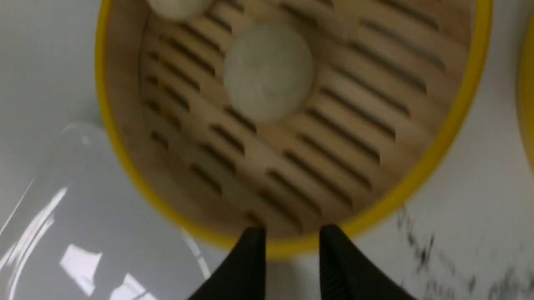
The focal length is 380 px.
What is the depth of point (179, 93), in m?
0.274
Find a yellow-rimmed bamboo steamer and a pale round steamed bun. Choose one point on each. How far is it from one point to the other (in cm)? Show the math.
Yellow-rimmed bamboo steamer: pixel (325, 167), depth ≈ 23.4 cm
Pale round steamed bun: pixel (269, 59), depth ≈ 21.7 cm
Gap in the image plane ≈ 7.1 cm
Depth gap = 23.4 - 21.7 = 1.7 cm
Distance = sqrt(gap in the image plane^2 + depth gap^2) = sqrt(7.1^2 + 1.7^2) = 7.3 cm
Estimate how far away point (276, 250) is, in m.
0.207
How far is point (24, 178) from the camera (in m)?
0.323
